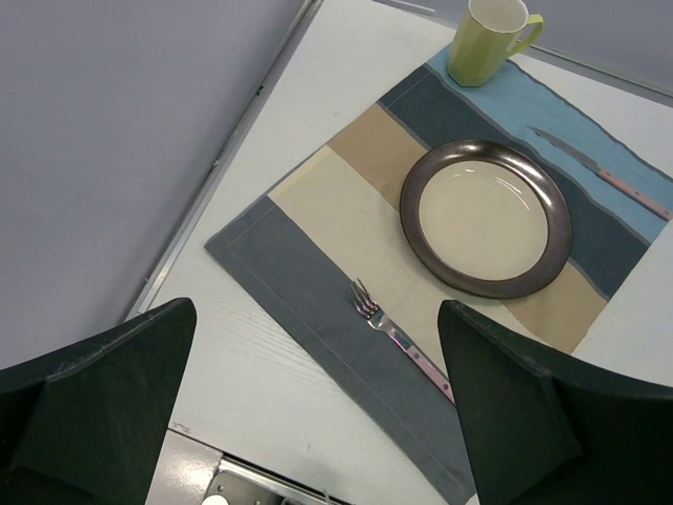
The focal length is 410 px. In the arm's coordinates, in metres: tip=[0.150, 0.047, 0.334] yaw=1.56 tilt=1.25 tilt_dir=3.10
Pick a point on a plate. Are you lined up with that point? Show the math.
Plate: at (485, 216)
Going straight down, the gripper lands at: (302, 381)
Gap right in the image ≈ 0.230 m
Gap up in the image ≈ 0.206 m
Image right, in the arm's axes = (cos(yaw), sin(yaw)) = (cos(1.56), sin(1.56)) = (0.011, 1.000)
Image up, in the arm's axes = (-sin(yaw), cos(yaw)) = (-1.000, 0.011)
Move = gap right × image right + gap up × image up = 0.230 × (0.011, 1.000) + 0.206 × (-1.000, 0.011) = (-0.203, 0.232) m
Target = tip + move = (0.150, 0.047) + (-0.203, 0.232) = (-0.053, 0.279) m
Distance to move = √((-0.203)² + 0.232²) = 0.308 m
Lined up (within 0.02 m)? 0.308 ≥ 0.02, so no
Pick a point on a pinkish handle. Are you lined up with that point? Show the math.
Pinkish handle: at (426, 365)
Going straight down, the gripper lands at: (302, 381)
Gap right in the image ≈ 0.138 m
Gap up in the image ≈ 0.018 m
Image right, in the arm's axes = (cos(yaw), sin(yaw)) = (cos(1.56), sin(1.56)) = (0.011, 1.000)
Image up, in the arm's axes = (-sin(yaw), cos(yaw)) = (-1.000, 0.011)
Move = gap right × image right + gap up × image up = 0.138 × (0.011, 1.000) + 0.018 × (-1.000, 0.011) = (-0.016, 0.138) m
Target = tip + move = (0.150, 0.047) + (-0.016, 0.138) = (0.134, 0.185) m
Distance to move = √((-0.016)² + 0.138²) = 0.139 m
Lined up (within 0.02 m)? 0.139 ≥ 0.02, so no
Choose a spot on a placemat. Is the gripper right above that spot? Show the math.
Placemat: at (323, 230)
Going straight down, the gripper lands at: (302, 381)
Gap right in the image ≈ 0.020 m
Gap up in the image ≈ 0.182 m
Image right, in the arm's axes = (cos(yaw), sin(yaw)) = (cos(1.56), sin(1.56)) = (0.011, 1.000)
Image up, in the arm's axes = (-sin(yaw), cos(yaw)) = (-1.000, 0.011)
Move = gap right × image right + gap up × image up = 0.020 × (0.011, 1.000) + 0.182 × (-1.000, 0.011) = (-0.182, 0.022) m
Target = tip + move = (0.150, 0.047) + (-0.182, 0.022) = (-0.032, 0.069) m
Distance to move = √((-0.182)² + 0.022²) = 0.183 m
Lined up (within 0.02 m)? 0.183 ≥ 0.02, so no
